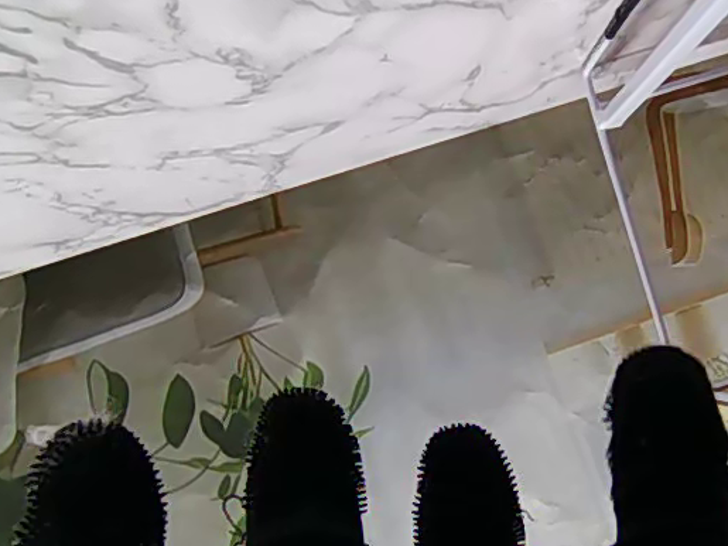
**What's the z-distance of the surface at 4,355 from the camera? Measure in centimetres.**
71.6

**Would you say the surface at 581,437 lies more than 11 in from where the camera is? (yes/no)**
yes

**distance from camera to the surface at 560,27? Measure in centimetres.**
32.6

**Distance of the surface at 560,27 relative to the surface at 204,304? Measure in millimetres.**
453

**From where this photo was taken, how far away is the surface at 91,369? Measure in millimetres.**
703

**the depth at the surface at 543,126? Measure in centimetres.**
70.5

